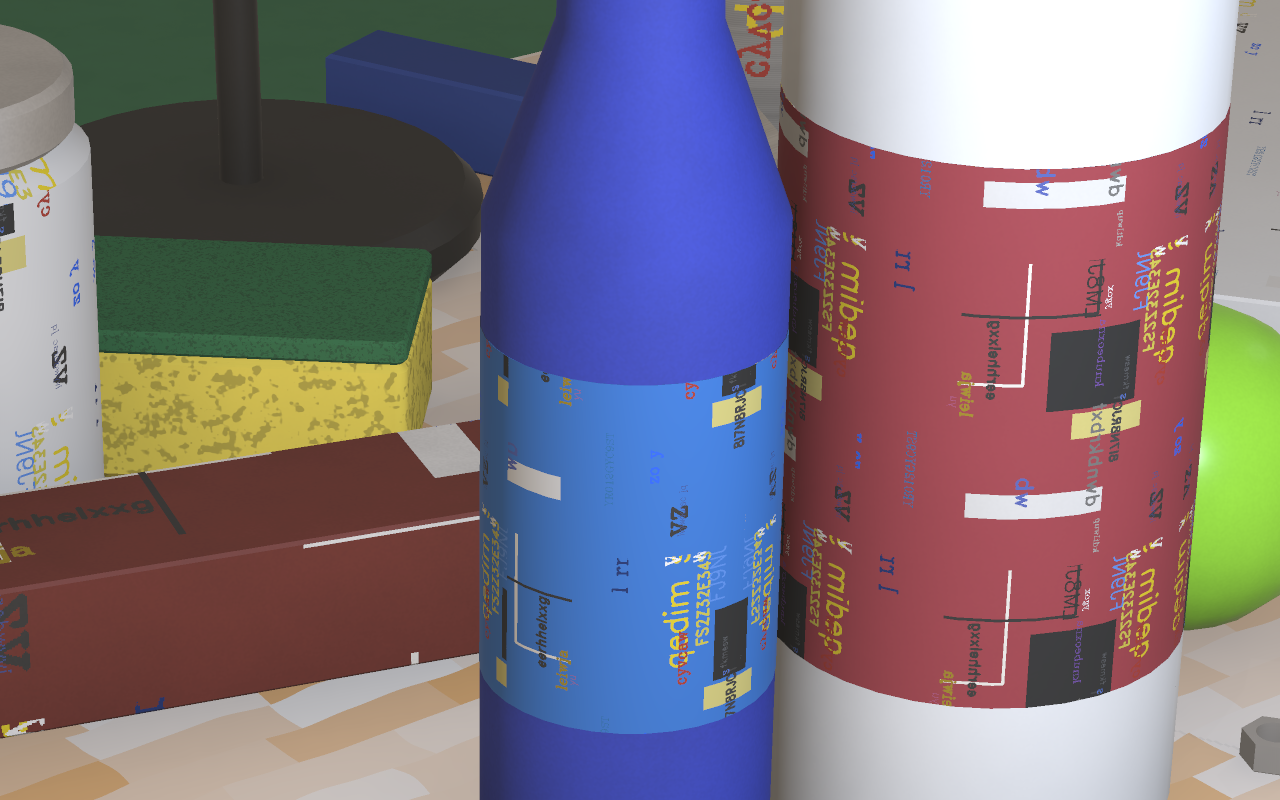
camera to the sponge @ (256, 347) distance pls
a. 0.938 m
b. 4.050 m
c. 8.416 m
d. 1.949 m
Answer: a
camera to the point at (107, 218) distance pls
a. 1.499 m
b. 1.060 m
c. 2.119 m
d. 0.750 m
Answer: b
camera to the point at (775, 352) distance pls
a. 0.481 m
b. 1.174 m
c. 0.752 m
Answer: c
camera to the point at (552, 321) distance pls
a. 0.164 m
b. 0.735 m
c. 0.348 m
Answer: b
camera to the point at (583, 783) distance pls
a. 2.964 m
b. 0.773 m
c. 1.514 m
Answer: b
